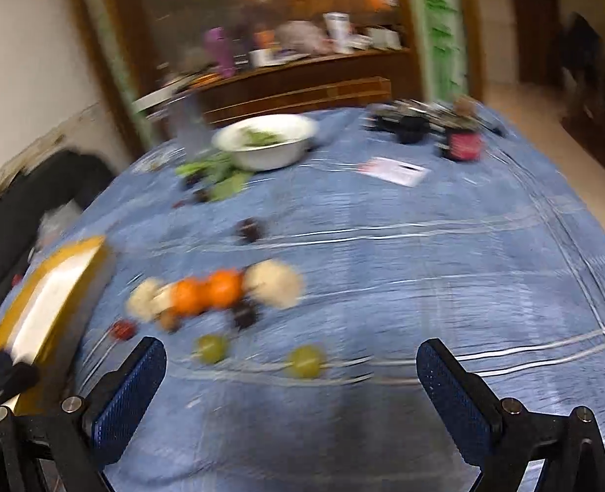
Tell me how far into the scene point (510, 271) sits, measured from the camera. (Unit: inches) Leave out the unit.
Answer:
8.4
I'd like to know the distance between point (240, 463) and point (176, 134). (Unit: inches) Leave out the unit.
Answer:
21.2
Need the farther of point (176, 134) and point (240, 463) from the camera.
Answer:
point (176, 134)
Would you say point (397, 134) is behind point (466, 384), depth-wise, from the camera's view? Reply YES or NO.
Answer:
YES
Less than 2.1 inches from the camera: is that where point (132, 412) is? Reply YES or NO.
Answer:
NO
